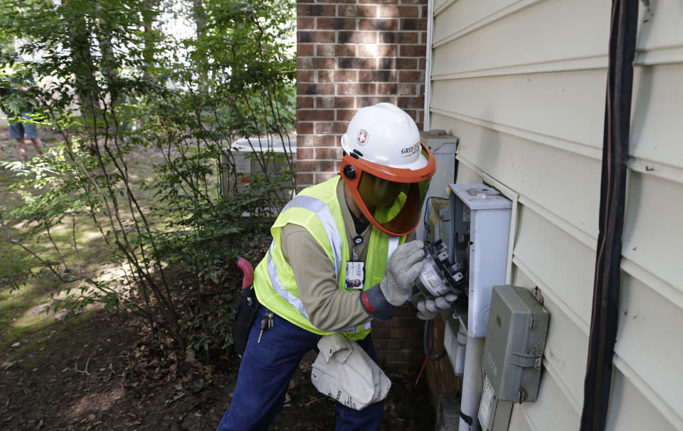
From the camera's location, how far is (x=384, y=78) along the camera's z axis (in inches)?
141

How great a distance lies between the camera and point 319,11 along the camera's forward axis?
11.4ft

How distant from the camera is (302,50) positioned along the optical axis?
351 cm

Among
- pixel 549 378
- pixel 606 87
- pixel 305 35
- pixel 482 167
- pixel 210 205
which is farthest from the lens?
pixel 210 205

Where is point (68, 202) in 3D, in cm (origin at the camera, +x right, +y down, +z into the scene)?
(-230, -11, 390)

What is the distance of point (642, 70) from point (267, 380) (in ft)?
6.97

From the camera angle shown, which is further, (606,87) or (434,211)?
(434,211)

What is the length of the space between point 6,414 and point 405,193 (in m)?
3.55

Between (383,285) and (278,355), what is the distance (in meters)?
0.77

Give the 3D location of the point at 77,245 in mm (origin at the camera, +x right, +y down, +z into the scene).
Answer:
(-3782, 429, 6637)

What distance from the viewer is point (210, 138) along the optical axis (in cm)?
503

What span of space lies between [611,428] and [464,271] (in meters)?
0.84

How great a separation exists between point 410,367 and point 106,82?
3521 millimetres

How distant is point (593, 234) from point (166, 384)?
3706mm

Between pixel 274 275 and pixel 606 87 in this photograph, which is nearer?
pixel 606 87

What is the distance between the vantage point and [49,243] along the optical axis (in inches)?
261

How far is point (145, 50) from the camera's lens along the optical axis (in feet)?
13.1

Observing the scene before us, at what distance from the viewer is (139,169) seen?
428 inches

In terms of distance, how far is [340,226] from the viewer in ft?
7.40

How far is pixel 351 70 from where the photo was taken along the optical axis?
3.55 meters

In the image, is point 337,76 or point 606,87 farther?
point 337,76

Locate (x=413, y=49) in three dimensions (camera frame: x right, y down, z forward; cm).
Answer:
(55, -127, 354)

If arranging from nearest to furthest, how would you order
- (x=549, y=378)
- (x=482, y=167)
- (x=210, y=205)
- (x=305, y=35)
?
(x=549, y=378) < (x=482, y=167) < (x=305, y=35) < (x=210, y=205)
